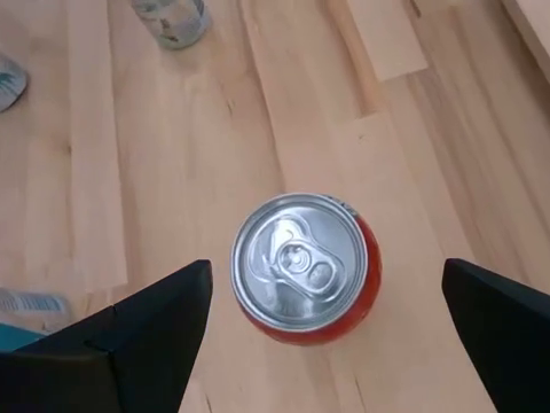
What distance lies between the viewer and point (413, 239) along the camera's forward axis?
254 millimetres

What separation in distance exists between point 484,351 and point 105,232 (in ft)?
0.975

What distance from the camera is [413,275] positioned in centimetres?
24.7

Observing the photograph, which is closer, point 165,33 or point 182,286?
point 182,286

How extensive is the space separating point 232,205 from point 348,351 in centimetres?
13.7

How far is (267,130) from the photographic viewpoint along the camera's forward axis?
30.8 cm

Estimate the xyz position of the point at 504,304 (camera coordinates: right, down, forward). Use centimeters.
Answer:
(5.0, 2.1, 7.7)

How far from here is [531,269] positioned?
9.05 inches

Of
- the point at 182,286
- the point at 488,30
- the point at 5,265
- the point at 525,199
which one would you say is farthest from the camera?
the point at 5,265

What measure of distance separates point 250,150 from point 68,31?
0.258 meters

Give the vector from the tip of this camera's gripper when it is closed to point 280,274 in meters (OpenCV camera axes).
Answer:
(-0.015, 0.007, 0.033)

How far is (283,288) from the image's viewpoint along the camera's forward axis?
0.140 meters

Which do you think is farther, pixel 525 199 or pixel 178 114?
pixel 178 114

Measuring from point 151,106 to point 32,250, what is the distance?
0.525ft

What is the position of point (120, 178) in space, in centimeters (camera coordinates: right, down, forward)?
(-13.2, -2.4, 32.8)

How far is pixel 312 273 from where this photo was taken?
0.456 feet

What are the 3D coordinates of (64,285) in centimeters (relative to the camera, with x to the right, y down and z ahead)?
(-16.9, 6.3, 30.9)

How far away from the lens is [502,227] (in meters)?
0.242

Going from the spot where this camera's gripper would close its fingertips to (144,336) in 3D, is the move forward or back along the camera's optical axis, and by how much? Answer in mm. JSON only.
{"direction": "back", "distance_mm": 38}

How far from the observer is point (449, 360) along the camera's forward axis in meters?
0.227

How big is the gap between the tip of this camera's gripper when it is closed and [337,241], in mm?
35

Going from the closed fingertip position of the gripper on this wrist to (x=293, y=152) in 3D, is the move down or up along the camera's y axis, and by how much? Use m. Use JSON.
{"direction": "up", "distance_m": 0.062}

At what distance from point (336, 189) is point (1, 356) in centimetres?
25.0

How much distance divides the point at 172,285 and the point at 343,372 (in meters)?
0.190

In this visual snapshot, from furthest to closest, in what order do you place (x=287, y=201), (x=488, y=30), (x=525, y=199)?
(x=488, y=30) → (x=525, y=199) → (x=287, y=201)

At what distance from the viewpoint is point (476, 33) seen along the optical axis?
0.948ft

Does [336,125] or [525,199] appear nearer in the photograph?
[525,199]
